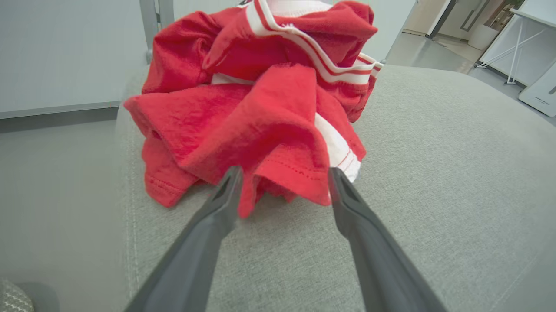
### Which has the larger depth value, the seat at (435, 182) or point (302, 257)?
the seat at (435, 182)

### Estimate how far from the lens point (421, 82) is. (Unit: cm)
46.7 centimeters

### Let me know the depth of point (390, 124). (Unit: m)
0.306 meters

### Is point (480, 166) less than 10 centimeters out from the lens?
no

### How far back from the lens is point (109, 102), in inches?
25.1 inches

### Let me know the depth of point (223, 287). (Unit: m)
0.143 meters

